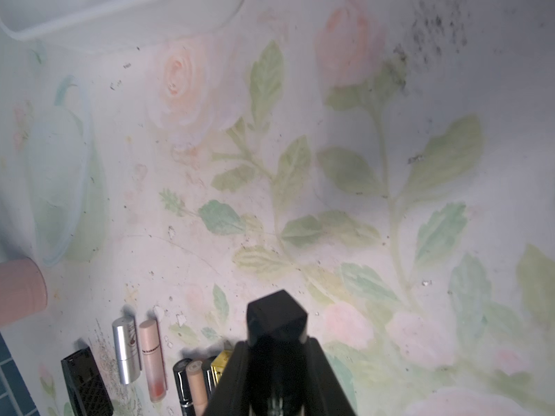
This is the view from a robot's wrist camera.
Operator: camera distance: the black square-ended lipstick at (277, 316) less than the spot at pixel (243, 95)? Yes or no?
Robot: yes
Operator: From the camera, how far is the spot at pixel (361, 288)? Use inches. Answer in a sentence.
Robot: In this image, the depth of the spot at pixel (361, 288) is roughly 7.1 inches.
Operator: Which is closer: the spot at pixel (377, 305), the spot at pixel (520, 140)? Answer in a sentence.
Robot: Between the spot at pixel (520, 140) and the spot at pixel (377, 305), the nearer to the camera turns out to be the spot at pixel (520, 140).
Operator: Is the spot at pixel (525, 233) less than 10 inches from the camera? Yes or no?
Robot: yes
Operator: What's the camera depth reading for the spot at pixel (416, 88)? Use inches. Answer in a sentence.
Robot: The distance between the camera and the spot at pixel (416, 88) comes out to 6.0 inches.
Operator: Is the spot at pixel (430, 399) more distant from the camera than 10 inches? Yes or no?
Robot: no
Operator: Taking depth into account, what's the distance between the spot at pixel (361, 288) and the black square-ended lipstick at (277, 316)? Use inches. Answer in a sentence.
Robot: The black square-ended lipstick at (277, 316) lies at a distance from the spot at pixel (361, 288) of about 5.0 inches.
